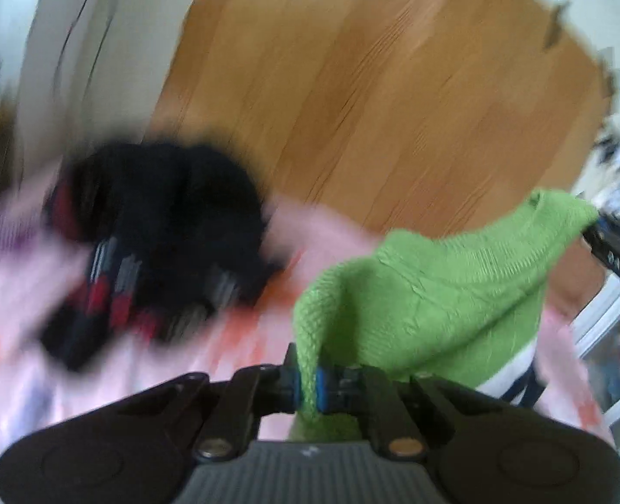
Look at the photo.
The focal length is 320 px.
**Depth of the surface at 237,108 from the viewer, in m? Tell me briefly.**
0.474 m, roughly.

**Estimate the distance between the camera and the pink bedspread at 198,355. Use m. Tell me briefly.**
0.241 m, roughly.

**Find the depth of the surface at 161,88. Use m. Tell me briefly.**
It's 0.453 m away.

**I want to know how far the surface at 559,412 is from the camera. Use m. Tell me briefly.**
It's about 0.374 m away.

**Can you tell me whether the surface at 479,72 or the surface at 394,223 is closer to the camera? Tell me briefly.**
It looks like the surface at 479,72 is nearer.

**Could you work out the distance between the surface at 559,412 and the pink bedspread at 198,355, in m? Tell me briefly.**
About 0.560 m apart.

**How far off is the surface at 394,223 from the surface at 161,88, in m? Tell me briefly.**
approx 0.468 m

